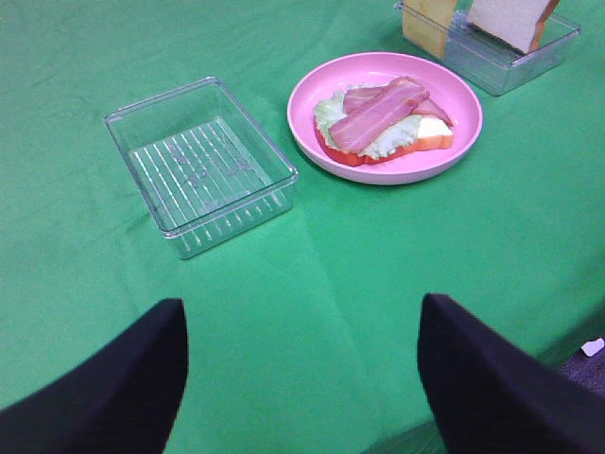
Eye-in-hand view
<question>Give an estimate of the distance between the spot at pixel (455, 255) and the spot at pixel (101, 392). [millimeters] Number only.</question>
<answer>387</answer>
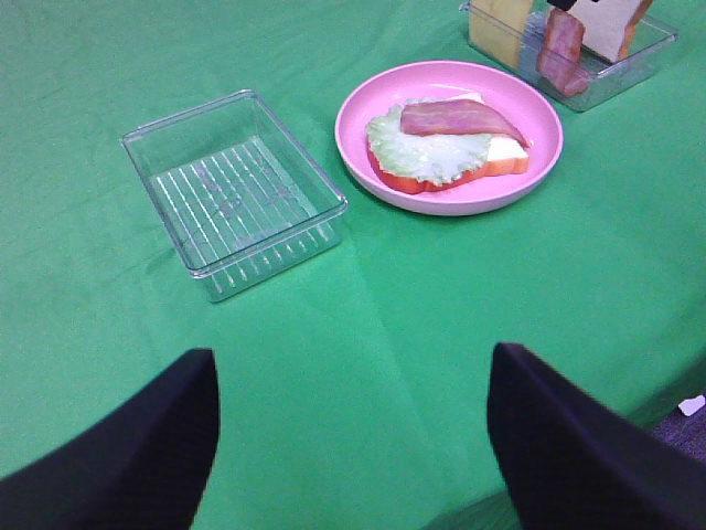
<question>Give an estimate of the distance between the spot at pixel (114, 192) and the spot at pixel (136, 481). [millimeters] Number only.</question>
<answer>490</answer>
